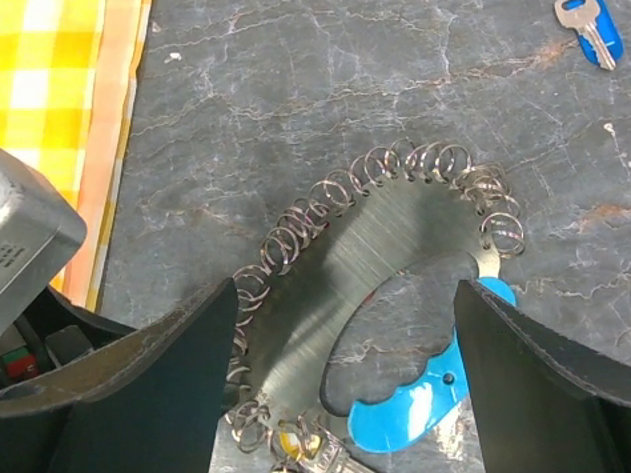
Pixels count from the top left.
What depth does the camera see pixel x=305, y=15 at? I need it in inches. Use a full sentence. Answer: Pixel x=305, y=15 has a depth from the camera of 12.7 inches.
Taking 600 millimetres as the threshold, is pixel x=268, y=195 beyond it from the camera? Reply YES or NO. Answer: NO
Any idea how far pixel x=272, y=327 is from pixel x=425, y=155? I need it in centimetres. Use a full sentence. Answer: As the crow flies, pixel x=272, y=327 to pixel x=425, y=155 is 13.1 centimetres.
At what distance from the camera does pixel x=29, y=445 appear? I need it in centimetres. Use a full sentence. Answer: Looking through the camera, pixel x=29, y=445 is about 5.8 centimetres away.
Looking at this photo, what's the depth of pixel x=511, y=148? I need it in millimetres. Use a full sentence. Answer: The z-distance from the camera to pixel x=511, y=148 is 291 millimetres.
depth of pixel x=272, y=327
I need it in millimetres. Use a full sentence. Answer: In this image, the depth of pixel x=272, y=327 is roughly 295 millimetres.
